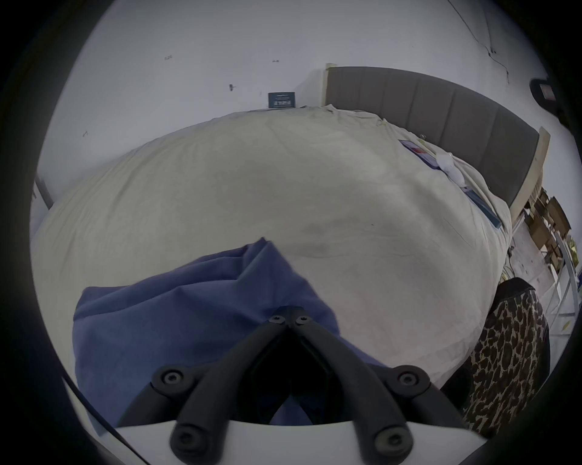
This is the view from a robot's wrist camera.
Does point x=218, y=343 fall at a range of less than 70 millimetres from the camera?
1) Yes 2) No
2)
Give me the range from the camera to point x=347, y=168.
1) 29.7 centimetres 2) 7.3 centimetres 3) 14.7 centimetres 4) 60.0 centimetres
1)
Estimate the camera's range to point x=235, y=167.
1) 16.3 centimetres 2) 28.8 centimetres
2)
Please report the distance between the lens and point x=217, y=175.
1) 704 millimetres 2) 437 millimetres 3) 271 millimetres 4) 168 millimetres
3)
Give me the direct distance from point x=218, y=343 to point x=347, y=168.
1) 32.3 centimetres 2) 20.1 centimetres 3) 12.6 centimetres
1)
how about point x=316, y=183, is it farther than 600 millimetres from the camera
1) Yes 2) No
2)
